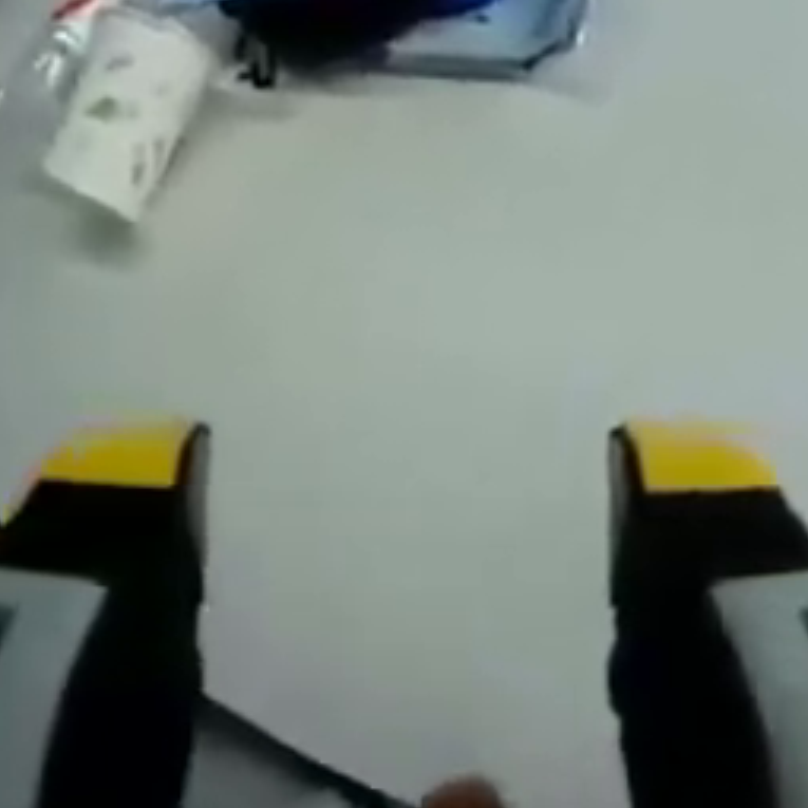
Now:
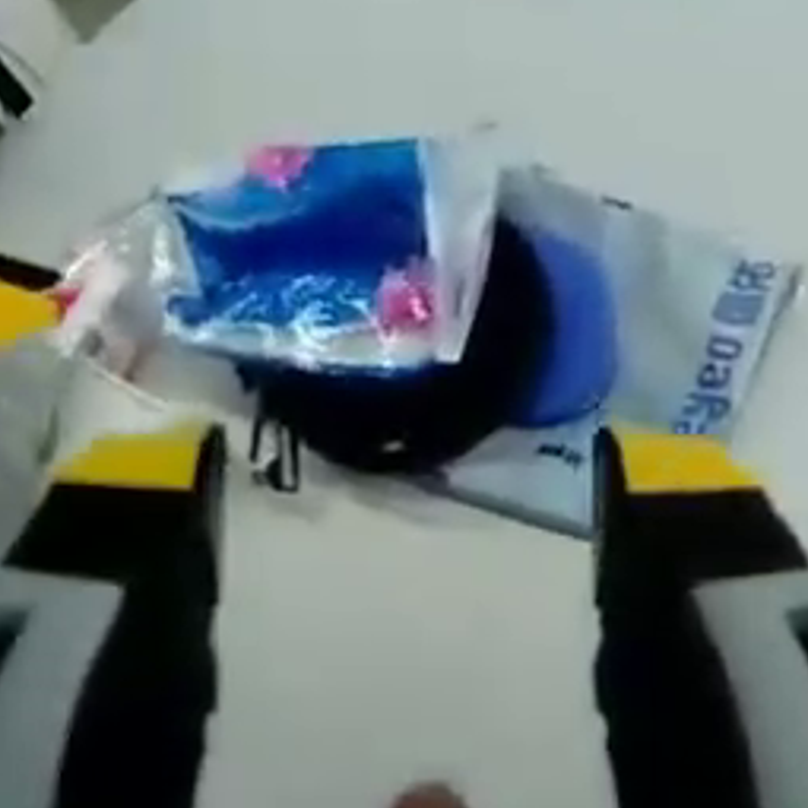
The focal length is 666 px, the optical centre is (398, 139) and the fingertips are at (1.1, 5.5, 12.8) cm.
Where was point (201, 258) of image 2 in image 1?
out of view
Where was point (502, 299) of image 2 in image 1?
out of view
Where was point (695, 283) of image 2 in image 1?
out of view
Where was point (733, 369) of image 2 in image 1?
out of view
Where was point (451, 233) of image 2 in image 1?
out of view
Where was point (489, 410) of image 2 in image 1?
[417, 2]
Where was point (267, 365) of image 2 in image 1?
out of view
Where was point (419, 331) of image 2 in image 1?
out of view
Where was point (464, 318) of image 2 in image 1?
out of view
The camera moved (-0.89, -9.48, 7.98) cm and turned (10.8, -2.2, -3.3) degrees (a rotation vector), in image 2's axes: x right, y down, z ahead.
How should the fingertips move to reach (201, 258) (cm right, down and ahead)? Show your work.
Same point in image 1: out of view, so can't triangulate
Depth by eye ≈ 26.9 cm
Right of the camera ≈ -8.3 cm
Down from the camera ≈ 5.0 cm
Offset = (right, down, depth) - fingertips = (-8.3, 5.0, 26.9) - (1.1, 5.5, 12.8) = (-9.4, -0.5, 14.1) cm
Between the fingers? no
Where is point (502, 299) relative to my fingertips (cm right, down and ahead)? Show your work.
Same point in image 1: out of view, so can't triangulate
Depth by eye ≈ 22.2 cm
Right of the camera ≈ 3.5 cm
Down from the camera ≈ 5.5 cm
Offset = (right, down, depth) - fingertips = (3.5, 5.5, 22.2) - (1.1, 5.5, 12.8) = (2.4, 0.0, 9.4) cm
Between the fingers? no
